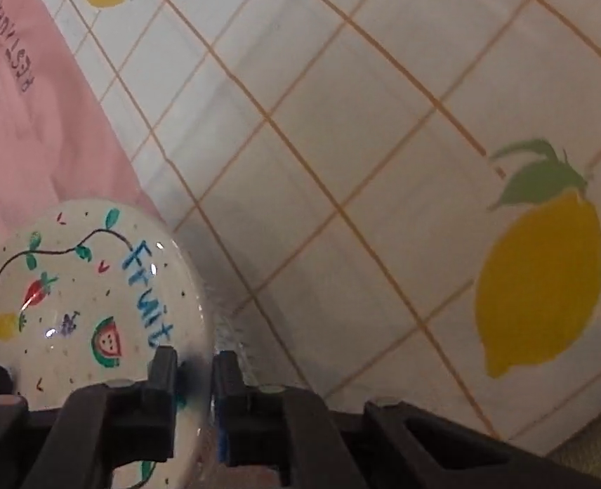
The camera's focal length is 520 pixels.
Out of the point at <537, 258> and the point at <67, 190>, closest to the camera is the point at <537, 258>.
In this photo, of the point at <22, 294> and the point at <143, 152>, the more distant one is the point at <143, 152>.
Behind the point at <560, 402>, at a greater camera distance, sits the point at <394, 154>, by 3.3cm.
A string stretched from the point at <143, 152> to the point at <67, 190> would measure 7.0cm.
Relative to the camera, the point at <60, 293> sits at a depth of 17.9cm.
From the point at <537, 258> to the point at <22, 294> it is 18.4cm.
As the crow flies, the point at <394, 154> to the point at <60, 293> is 12.9cm.
